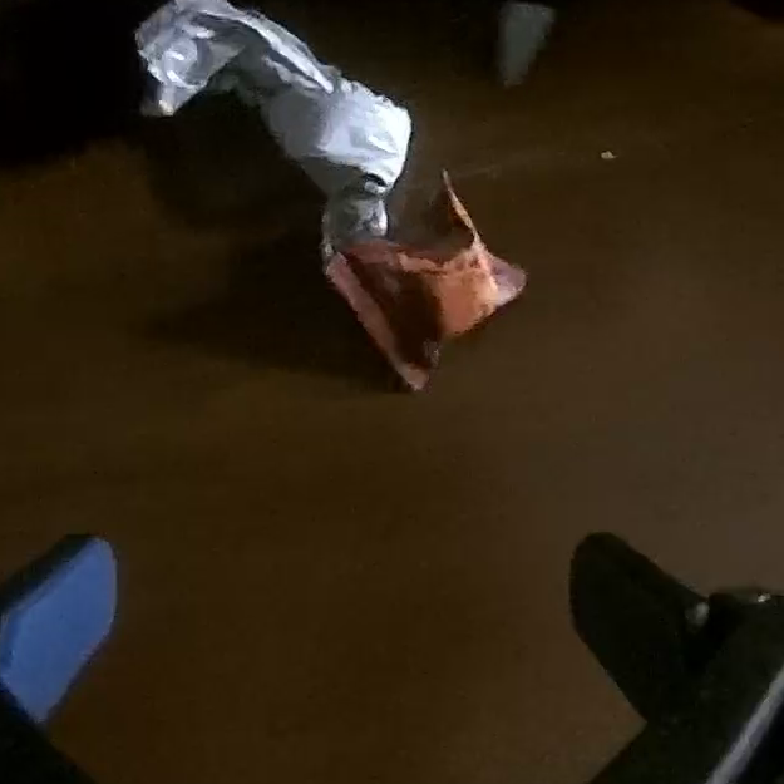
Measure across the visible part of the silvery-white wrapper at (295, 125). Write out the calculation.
Real span ≈ 10.8 cm
Edge pixels: (152, 15), (387, 197)
Span in the image = sqrt((387 - 152)^2 + (197 - 15)^2) = 297 px
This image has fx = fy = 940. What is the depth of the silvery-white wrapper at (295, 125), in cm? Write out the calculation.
Depth = focal length * real span / span in the image = 940 * 10.8 / 297 = 34.2 cm
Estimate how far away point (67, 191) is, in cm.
37.9
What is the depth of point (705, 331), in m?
0.345
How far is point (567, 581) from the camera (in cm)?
32.3
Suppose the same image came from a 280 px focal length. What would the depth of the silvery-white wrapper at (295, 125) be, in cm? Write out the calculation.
Depth = focal length * real span / span in the image = 280 * 10.8 / 297 = 10.2 cm
